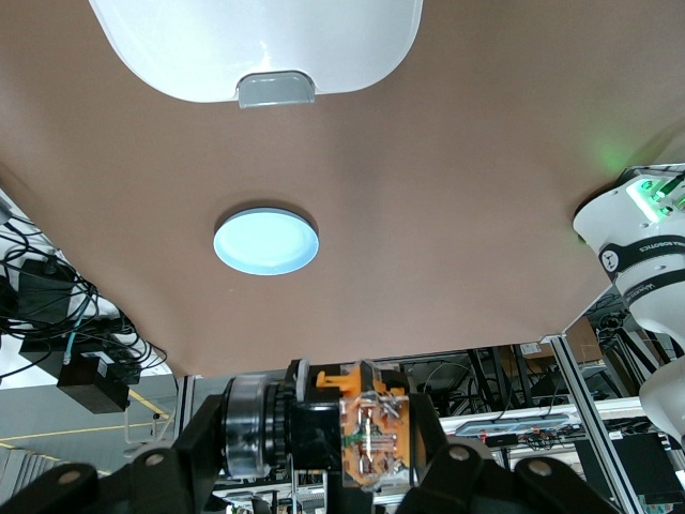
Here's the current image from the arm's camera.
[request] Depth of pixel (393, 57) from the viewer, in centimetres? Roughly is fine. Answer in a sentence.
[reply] From the viewpoint of this photo, pixel (393, 57) is 34 centimetres away.
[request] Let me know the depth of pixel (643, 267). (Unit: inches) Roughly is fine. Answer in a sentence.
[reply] The z-distance from the camera to pixel (643, 267) is 26 inches.
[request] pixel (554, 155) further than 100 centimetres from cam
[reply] no
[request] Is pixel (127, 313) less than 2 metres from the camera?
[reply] yes
